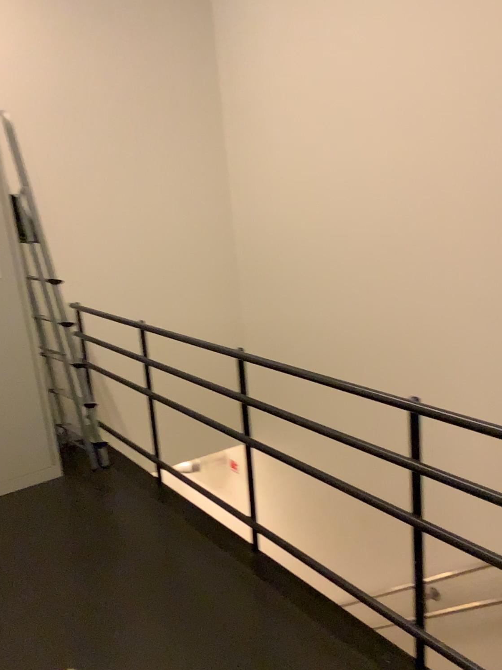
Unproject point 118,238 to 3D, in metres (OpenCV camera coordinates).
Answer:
(-0.85, -0.62, 4.56)

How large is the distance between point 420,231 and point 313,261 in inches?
34.7

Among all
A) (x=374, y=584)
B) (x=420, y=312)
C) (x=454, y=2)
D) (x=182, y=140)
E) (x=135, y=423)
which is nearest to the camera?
(x=454, y=2)

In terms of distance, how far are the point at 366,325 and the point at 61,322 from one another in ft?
5.53

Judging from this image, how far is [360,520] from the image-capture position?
443 centimetres

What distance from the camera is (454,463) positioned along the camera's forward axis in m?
3.50

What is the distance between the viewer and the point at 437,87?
10.7 feet

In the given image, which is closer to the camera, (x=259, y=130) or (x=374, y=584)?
(x=374, y=584)

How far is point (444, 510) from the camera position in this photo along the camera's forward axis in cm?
362

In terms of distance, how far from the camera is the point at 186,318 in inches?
194

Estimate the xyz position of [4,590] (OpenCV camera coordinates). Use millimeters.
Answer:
(-1002, 1041, 2828)

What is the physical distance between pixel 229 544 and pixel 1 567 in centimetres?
99

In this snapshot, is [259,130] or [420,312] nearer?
[420,312]

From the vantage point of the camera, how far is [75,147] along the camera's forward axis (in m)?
4.32

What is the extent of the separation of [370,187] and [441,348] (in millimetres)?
915

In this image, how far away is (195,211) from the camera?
4.85m

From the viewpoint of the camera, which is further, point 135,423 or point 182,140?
point 182,140

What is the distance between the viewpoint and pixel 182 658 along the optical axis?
2.36 metres

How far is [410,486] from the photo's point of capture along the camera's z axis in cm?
206

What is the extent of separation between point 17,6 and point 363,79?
2003mm

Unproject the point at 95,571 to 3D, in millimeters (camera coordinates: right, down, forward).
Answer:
(-654, 990, 2937)

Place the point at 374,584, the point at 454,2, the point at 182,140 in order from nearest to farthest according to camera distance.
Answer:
the point at 454,2 < the point at 374,584 < the point at 182,140

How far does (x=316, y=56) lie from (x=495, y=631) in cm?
315
